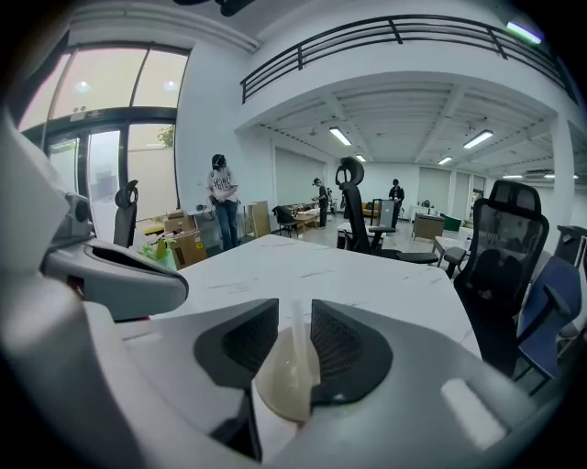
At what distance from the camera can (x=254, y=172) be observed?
10.133ft

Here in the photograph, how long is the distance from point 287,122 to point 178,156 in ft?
7.93

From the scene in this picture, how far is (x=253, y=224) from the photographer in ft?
9.55

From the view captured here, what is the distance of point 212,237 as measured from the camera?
2.51 meters

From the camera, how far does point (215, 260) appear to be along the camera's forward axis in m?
0.42

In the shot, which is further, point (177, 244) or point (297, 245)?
point (177, 244)

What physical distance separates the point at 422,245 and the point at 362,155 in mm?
3570

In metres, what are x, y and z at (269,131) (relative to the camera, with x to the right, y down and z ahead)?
(-0.669, -2.614, 3.079)

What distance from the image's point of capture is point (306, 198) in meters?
4.98

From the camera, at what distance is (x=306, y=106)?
6.721ft

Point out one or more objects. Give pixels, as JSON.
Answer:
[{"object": "straw", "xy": [295, 340]}]

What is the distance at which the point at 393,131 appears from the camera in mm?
2418

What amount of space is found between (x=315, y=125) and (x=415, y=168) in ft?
12.55

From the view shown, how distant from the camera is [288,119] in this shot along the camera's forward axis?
8.486 feet

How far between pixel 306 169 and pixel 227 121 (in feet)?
9.83

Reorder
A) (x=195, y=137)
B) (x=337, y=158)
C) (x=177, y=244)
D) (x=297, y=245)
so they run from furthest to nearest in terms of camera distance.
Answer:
(x=337, y=158) → (x=195, y=137) → (x=177, y=244) → (x=297, y=245)

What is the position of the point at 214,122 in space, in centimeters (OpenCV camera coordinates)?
(-159.1, -217.2, 206.1)

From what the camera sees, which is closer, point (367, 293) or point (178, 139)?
point (367, 293)
